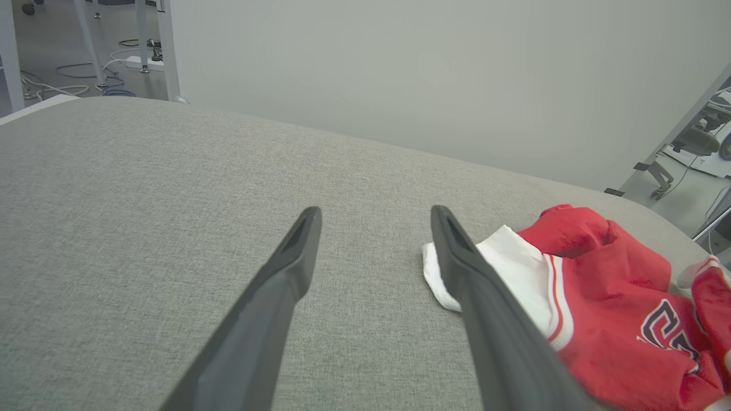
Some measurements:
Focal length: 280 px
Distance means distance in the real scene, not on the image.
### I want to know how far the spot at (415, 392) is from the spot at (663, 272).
approx. 0.276m

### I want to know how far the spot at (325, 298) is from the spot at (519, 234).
approx. 0.211m

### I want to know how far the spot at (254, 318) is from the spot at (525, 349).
approx. 0.059m

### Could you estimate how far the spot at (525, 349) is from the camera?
approx. 0.056m

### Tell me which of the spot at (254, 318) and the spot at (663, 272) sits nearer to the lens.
the spot at (254, 318)

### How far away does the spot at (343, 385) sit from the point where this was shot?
approx. 0.163m

